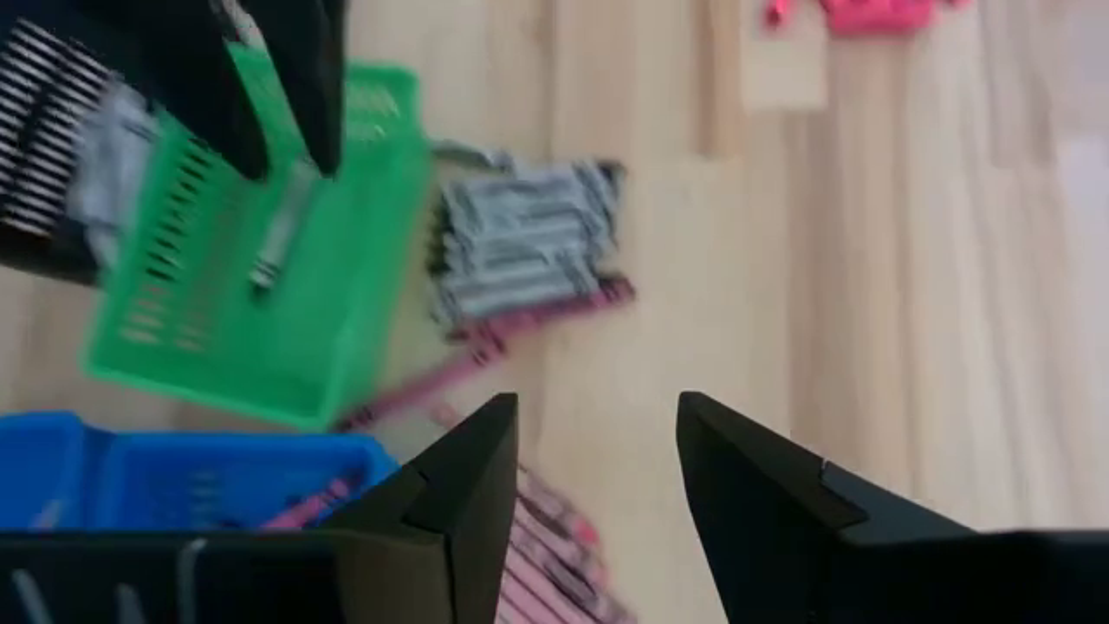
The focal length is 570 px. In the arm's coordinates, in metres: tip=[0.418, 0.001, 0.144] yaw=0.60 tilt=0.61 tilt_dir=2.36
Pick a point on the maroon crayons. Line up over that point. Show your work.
Maroon crayons: at (546, 546)
Spot straight below the gripper: (614, 435)
Offset right in the picture ≈ -0.029 m
Offset up in the picture ≈ -0.047 m
Picture right, in the arm's axes = (cos(yaw), sin(yaw)) = (cos(0.60), sin(0.60)) = (0.825, 0.565)
Picture up, in the arm's axes = (-sin(yaw), cos(yaw)) = (-0.565, 0.825)
Move = offset right × picture right + offset up × picture up = -0.029 × (0.825, 0.565) + (-0.047) × (-0.565, 0.825) = (0.003, -0.055) m
Target = tip + move = (0.418, 0.001) + (0.003, -0.055) = (0.421, -0.054) m
Length of the move = √(0.003² + (-0.055)²) = 0.055 m
Lined up before moving (within 0.02 m)? 0.055 ≥ 0.02, so no
